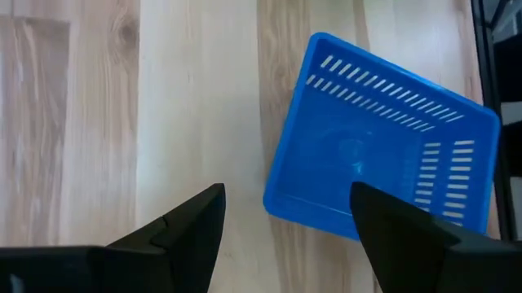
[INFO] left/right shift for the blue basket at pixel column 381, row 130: right by 91 mm
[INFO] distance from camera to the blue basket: 228 mm
